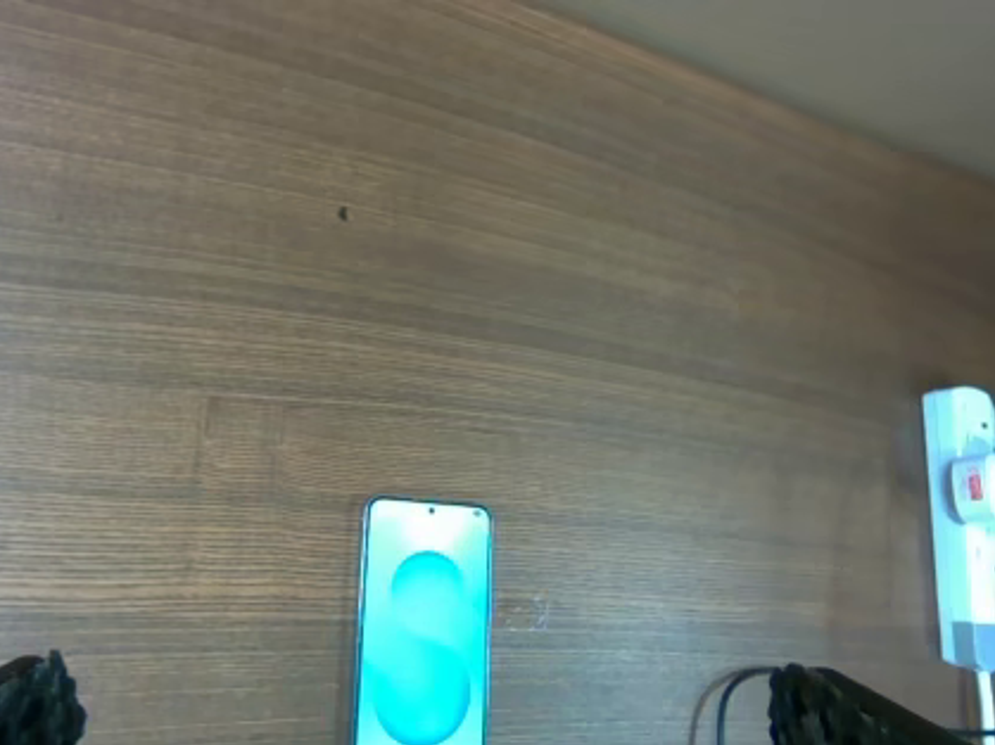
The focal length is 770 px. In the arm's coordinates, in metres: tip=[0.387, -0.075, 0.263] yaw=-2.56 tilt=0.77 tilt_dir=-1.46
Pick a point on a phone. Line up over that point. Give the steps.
Phone: at (426, 542)
Where the gripper would land: (183, 621)
Gap right in the image ≈ 0.114 m
Gap up in the image ≈ 0.039 m
Image right, in the arm's axes = (cos(yaw), sin(yaw)) = (cos(-2.56), sin(-2.56)) = (-0.836, -0.549)
Image up, in the arm's axes = (-sin(yaw), cos(yaw)) = (0.549, -0.836)
Move = gap right * image right + gap up * image up = 0.114 * (-0.836, -0.549) + 0.039 * (0.549, -0.836) = (-0.074, -0.095) m
New position = tip + move = (0.387, -0.075) + (-0.074, -0.095) = (0.313, -0.170) m
Distance to move = sqrt((-0.074)^2 + (-0.095)^2) = 0.120 m
Already lined up (within 0.02 m)? 0.120 >= 0.02, so no
